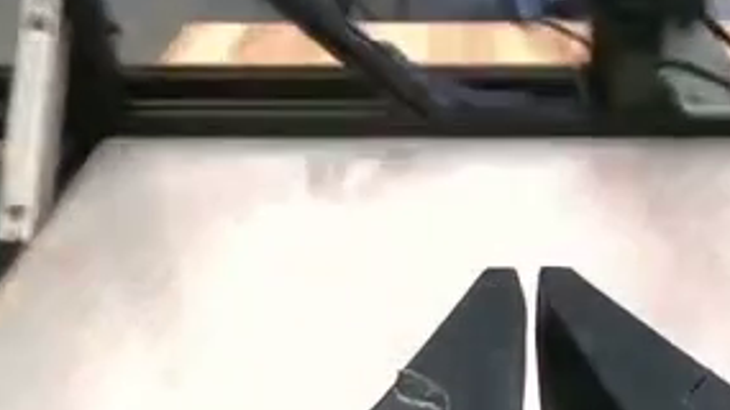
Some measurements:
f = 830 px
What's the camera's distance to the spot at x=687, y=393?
69 millimeters.
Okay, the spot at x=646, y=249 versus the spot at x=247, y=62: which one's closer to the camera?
The spot at x=646, y=249.
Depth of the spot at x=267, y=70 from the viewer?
639 millimeters.
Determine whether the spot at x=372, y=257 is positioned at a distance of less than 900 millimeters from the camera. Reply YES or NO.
YES.
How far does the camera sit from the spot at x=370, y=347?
440 millimeters.
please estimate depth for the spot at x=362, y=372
425 millimeters.
